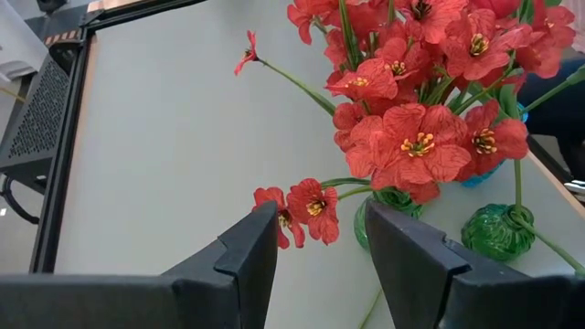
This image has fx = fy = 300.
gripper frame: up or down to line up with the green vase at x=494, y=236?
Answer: Down
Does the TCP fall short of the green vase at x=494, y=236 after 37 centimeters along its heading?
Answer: Nope
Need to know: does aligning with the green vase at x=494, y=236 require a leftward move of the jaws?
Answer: Nope
